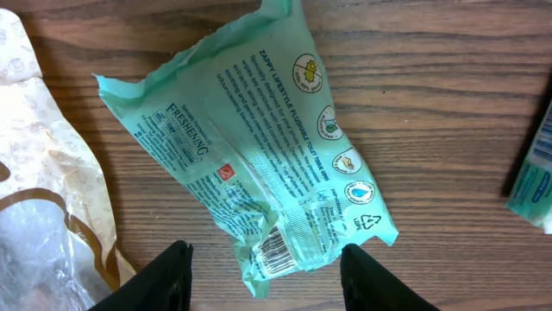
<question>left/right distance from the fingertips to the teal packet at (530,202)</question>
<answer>0.115 meters right, more or less.</answer>
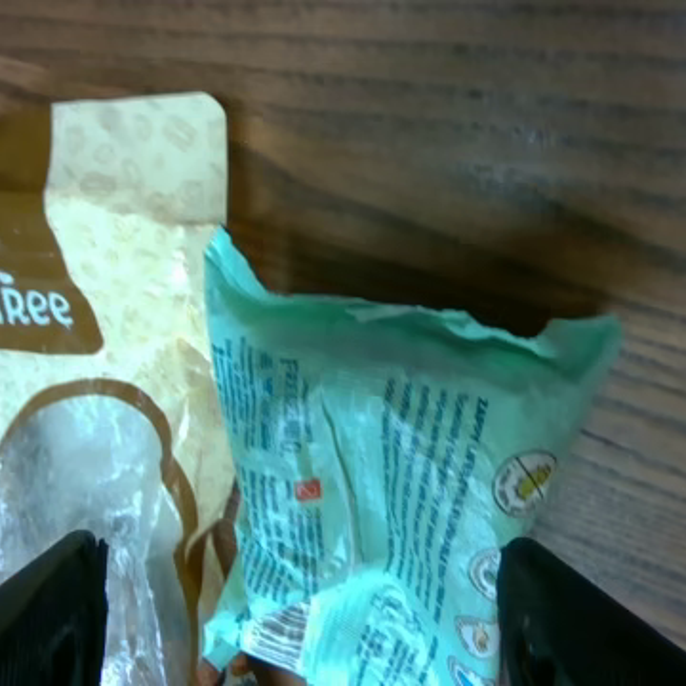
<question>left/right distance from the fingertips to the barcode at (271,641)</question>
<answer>0.012 meters left, more or less.</answer>
